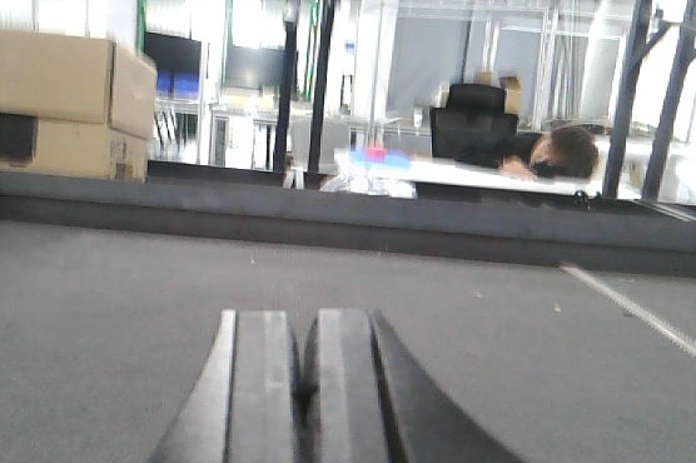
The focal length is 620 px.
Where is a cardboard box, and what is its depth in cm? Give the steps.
Position in the image: (54, 76)
Endpoints: (20, 114), (32, 33)
Size in pixels = √((32 - 20)² + (114 - 33)²) = 82 px
Actual size ≈ 12.1 cm
Distance = focal length · actual size / size in pixels = 620 · 12.1 / 82 = 91.5 cm
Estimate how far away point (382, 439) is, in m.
0.079
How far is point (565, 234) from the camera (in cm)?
93.5
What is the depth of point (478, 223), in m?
0.932
